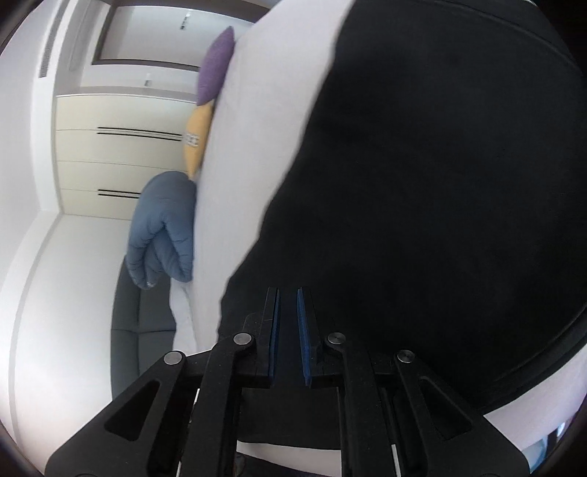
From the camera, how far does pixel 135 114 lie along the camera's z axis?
4.777 ft

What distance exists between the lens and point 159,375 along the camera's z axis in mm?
65

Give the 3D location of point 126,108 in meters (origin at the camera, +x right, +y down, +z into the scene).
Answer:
(-1.512, -1.263, 1.367)

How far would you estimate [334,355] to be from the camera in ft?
0.28

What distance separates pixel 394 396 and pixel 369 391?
2.1 cm

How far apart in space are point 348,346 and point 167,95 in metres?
2.29

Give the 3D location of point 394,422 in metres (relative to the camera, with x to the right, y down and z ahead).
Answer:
(0.038, 0.065, 0.058)

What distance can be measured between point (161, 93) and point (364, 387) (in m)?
2.35

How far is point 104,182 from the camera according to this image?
175.7 cm

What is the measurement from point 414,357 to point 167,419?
3.83 inches

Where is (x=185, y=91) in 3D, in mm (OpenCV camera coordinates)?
(-991, -1449, 1584)

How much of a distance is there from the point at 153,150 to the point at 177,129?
0.32 metres

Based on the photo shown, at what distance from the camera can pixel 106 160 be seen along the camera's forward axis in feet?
5.29

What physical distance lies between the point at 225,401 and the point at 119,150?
98.47 inches

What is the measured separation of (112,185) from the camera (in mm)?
1832

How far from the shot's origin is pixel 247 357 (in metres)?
0.08

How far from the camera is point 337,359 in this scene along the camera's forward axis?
8.3 cm

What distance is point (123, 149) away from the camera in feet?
5.34
